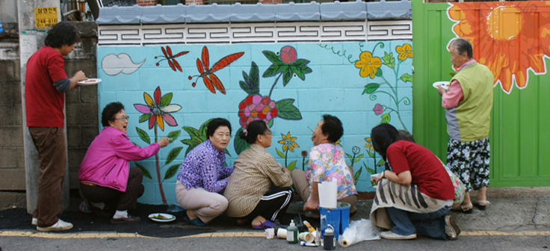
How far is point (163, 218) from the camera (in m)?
4.21
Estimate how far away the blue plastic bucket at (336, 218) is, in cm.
354.5
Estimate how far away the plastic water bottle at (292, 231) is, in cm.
354.3
